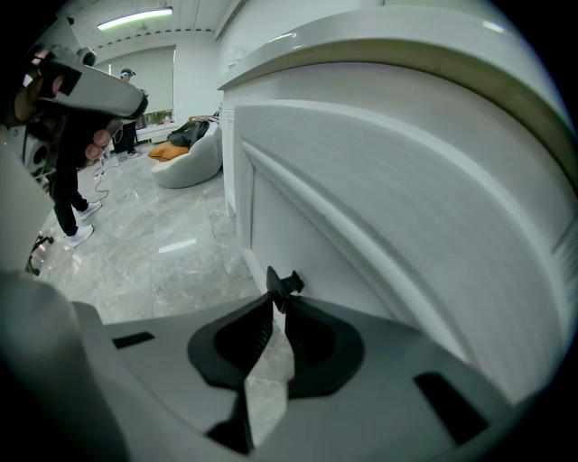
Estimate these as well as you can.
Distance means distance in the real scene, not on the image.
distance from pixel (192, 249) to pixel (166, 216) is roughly 431 mm
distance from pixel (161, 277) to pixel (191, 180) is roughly 931 mm
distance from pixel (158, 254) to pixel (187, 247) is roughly 188 mm
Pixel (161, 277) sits 548 mm from the camera.
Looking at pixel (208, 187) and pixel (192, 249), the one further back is pixel (208, 187).
